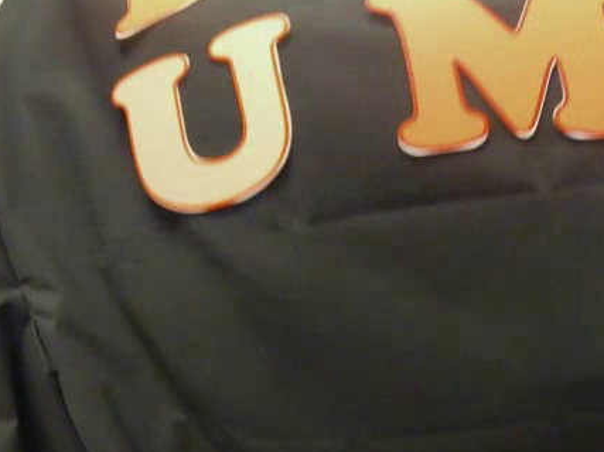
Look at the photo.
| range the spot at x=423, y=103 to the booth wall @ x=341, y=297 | 0.34 m |
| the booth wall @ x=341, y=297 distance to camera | 0.65 m |
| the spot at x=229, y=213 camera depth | 0.70 m |
